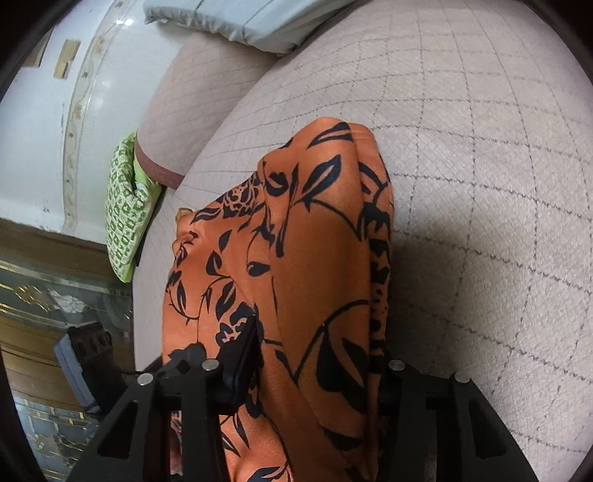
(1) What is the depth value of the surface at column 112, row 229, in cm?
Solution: It's roughly 61.2 cm from the lens.
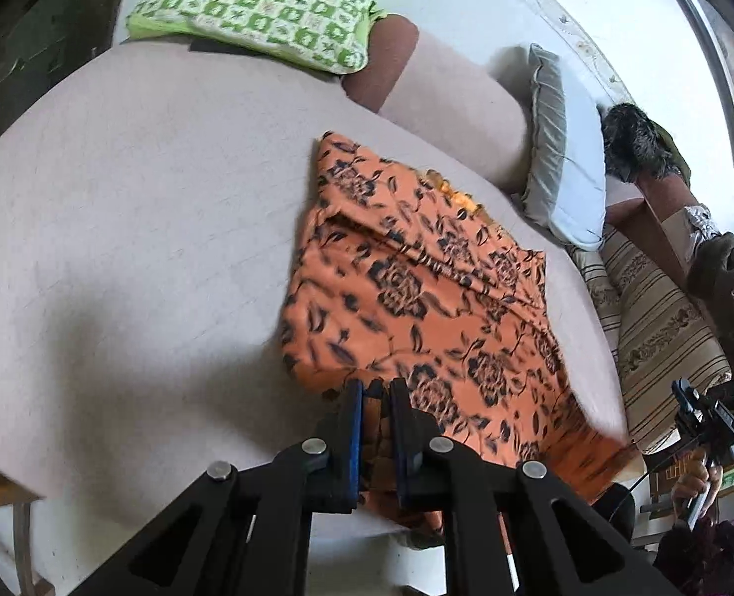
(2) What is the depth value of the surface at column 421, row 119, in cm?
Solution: It's roughly 59.6 cm from the lens.
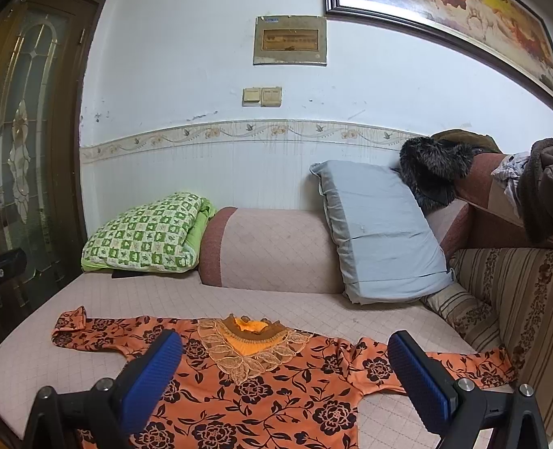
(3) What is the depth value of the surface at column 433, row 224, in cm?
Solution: It's roughly 81.6 cm from the lens.
